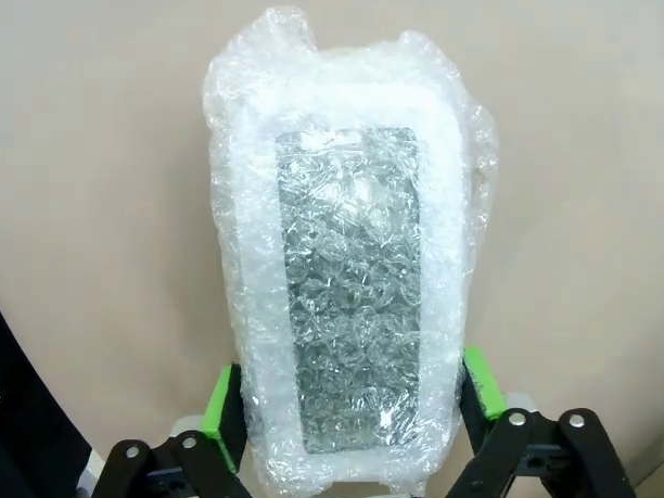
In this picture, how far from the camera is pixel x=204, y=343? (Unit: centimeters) Roughly 16.9 cm.
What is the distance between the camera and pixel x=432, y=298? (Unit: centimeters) Depth: 12.0 cm.
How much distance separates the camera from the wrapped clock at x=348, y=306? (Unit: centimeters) Estimated at 11.7 cm.
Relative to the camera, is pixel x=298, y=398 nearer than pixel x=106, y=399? Yes.
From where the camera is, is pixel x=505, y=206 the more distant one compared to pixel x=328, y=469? Yes.
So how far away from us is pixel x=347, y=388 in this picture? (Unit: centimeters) 12.3 cm or so.
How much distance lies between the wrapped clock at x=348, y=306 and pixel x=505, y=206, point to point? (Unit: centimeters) Close to 9.8 cm.
